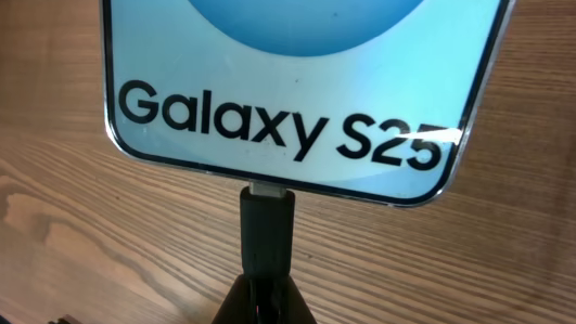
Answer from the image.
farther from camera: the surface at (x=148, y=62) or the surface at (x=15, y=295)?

The surface at (x=15, y=295)

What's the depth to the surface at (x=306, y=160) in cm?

6.6 centimetres

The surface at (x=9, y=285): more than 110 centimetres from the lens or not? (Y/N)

N

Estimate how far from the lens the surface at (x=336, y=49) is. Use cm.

6.0 centimetres

